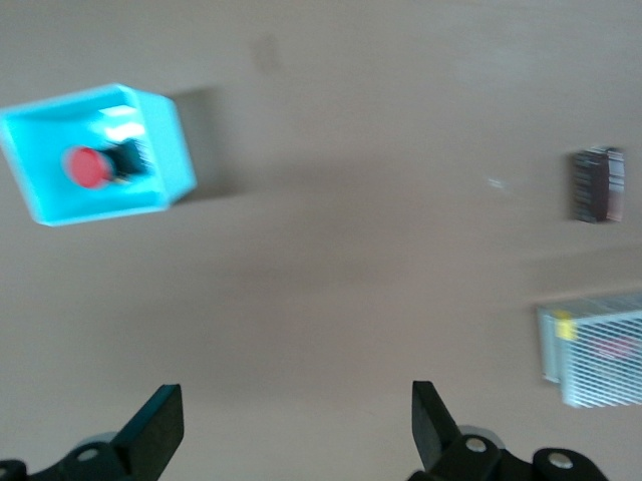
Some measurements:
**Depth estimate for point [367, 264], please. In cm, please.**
Its depth is about 41.7 cm.

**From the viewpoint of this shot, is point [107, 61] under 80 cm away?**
yes

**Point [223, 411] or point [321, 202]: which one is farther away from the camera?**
Looks like point [223, 411].

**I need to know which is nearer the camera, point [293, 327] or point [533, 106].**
It's point [533, 106].

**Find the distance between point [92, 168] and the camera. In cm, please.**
I'd estimate 35.0 cm.

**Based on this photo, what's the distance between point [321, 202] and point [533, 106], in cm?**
Just about 21.1 cm.

